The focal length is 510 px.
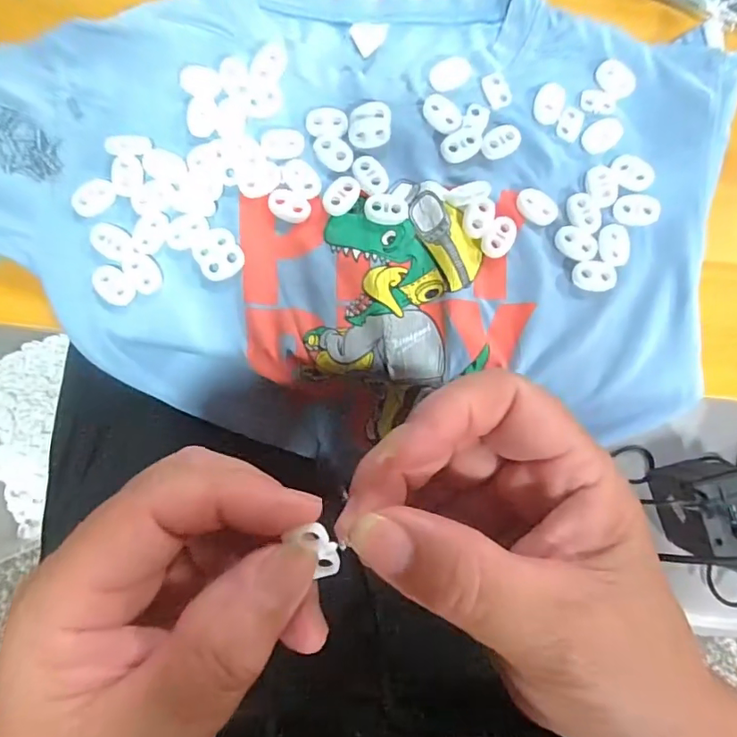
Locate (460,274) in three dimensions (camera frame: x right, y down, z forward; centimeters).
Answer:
(4.7, -4.8, 25.7)

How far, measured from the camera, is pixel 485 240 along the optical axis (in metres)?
0.26

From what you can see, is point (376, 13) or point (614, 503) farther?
point (376, 13)

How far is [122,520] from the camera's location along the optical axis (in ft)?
0.40

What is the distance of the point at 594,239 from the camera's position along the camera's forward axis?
26.5 cm

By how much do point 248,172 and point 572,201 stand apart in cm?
17.1

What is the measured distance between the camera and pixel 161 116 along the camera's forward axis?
10.60 inches

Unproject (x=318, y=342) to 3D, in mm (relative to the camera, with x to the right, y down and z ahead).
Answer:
(-25, -13, 255)

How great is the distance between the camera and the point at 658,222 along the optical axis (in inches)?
10.48

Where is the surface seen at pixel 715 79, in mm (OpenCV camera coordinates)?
(184, -153, 269)

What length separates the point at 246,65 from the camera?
0.892 ft

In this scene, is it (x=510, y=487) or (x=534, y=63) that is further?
(x=534, y=63)

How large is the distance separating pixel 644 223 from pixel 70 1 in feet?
1.13

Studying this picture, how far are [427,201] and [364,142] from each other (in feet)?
0.15

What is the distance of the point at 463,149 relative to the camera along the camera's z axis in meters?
0.27

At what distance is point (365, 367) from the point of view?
0.845 ft

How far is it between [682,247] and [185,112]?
10.69 inches

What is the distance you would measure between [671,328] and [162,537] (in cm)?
25.3

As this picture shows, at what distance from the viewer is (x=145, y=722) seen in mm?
116

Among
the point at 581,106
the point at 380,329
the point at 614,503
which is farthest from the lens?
the point at 581,106

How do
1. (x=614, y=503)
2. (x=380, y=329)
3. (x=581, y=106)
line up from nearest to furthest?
(x=614, y=503) < (x=380, y=329) < (x=581, y=106)

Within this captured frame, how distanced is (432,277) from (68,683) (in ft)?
0.70

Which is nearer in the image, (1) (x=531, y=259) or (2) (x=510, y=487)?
(2) (x=510, y=487)
